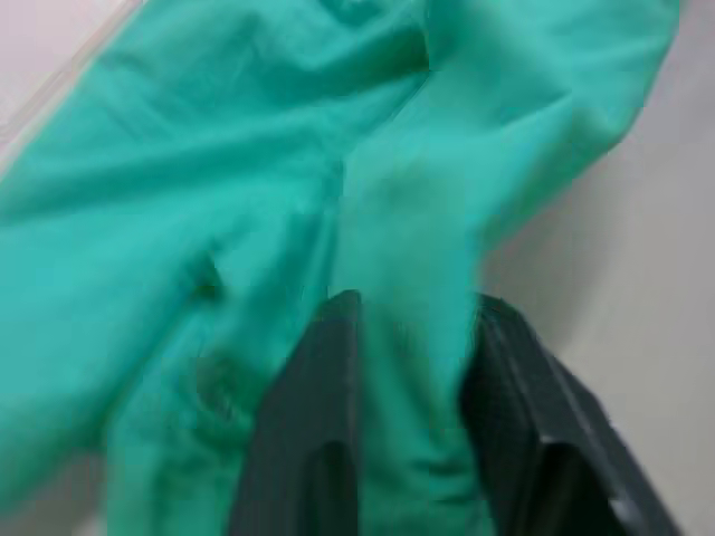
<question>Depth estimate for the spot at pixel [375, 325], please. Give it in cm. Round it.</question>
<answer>8 cm.</answer>
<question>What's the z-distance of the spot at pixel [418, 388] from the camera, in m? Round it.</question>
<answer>0.08 m.</answer>
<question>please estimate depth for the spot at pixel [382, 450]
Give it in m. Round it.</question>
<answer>0.08 m.</answer>
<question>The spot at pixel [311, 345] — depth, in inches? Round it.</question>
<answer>3 in.</answer>
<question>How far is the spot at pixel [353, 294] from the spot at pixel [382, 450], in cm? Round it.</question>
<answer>3 cm.</answer>
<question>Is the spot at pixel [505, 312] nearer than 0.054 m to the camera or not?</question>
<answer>No.</answer>
